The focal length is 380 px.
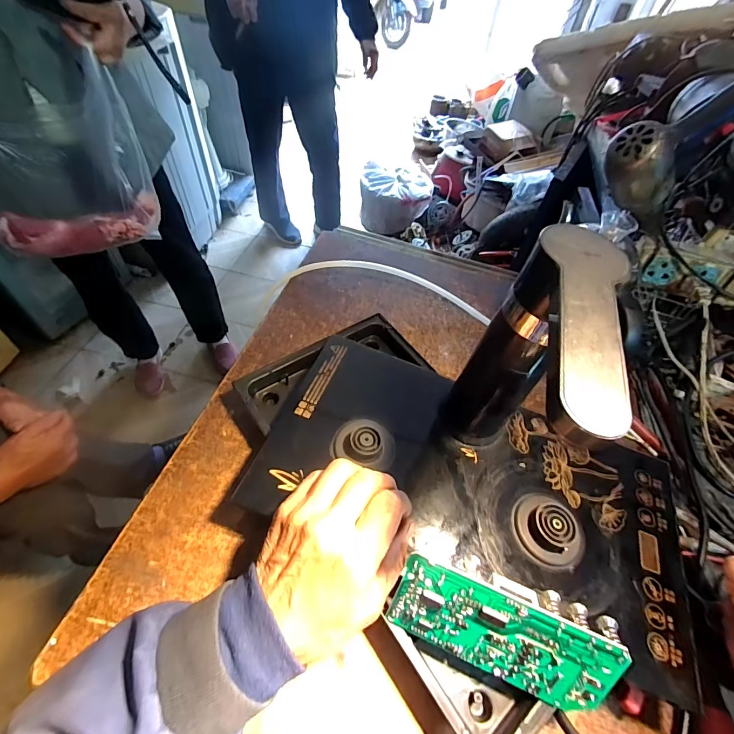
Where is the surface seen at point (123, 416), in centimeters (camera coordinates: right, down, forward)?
(-74.8, 15.3, 116.1)

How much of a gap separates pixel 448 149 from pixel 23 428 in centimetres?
228.8

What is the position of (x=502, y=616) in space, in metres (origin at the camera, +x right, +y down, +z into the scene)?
(0.091, 0.168, 0.254)

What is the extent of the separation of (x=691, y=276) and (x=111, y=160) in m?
0.895

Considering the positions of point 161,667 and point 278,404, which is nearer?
point 161,667

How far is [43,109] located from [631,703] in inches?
43.32

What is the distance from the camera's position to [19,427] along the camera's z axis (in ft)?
1.784

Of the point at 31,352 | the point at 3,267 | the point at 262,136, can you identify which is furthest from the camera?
the point at 262,136

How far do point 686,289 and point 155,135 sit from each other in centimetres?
105.9

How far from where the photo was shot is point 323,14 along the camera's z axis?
1341 mm

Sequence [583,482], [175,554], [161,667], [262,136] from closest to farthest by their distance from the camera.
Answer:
[161,667] → [175,554] → [583,482] → [262,136]

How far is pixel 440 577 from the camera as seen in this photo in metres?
0.259

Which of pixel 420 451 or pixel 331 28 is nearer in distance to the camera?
pixel 420 451

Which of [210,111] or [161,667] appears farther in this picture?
[210,111]

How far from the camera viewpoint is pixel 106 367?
1308 millimetres

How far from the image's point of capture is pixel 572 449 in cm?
37.2

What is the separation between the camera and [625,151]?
0.377 meters

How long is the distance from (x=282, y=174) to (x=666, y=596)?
191.6cm

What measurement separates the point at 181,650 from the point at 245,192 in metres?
2.207

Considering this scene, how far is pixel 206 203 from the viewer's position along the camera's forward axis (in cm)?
170.1

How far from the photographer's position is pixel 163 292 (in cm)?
159.1

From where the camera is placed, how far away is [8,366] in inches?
46.15

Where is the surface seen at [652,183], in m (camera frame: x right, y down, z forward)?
(0.294, -0.189, 0.388)
